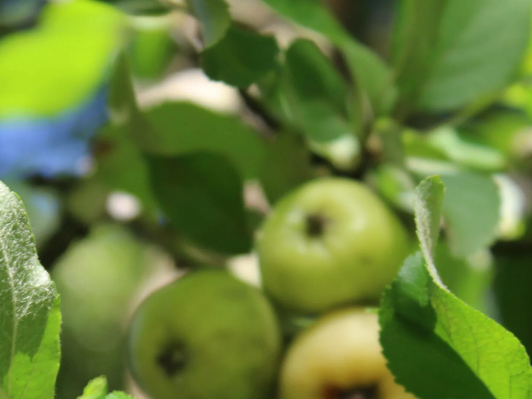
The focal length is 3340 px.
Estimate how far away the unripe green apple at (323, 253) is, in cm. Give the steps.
Edges: (255, 245), (408, 245)
Actual size ≈ 4.0 cm
Size in pixels = 408 - 255 = 153 px
Depth = focal length × actual size / size in pixels = 3340 × 4.0 / 153 = 87.3 cm
